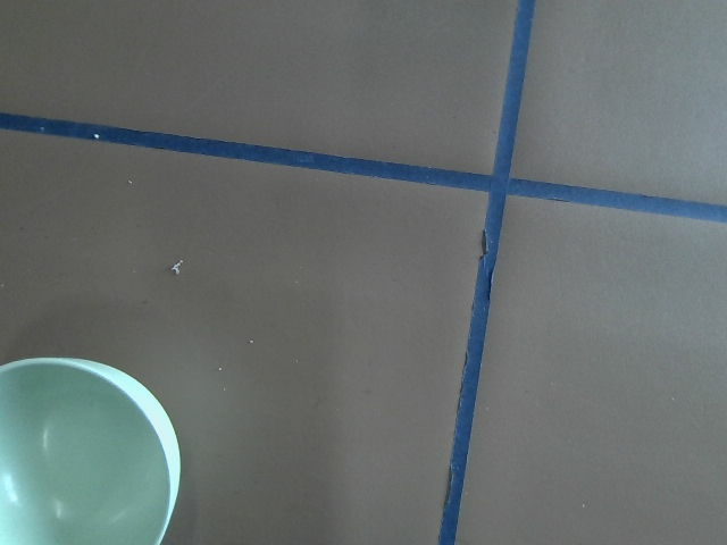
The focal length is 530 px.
measured depth of the spot at pixel (418, 123): 0.318 m
the spot at pixel (34, 119) camera depth: 0.327 m
the spot at pixel (631, 327) range from camera: 0.320 m
distance from camera to the spot at pixel (616, 457): 0.324 m
depth to the spot at pixel (131, 211): 0.328 m
the spot at pixel (631, 504) camera range: 0.326 m
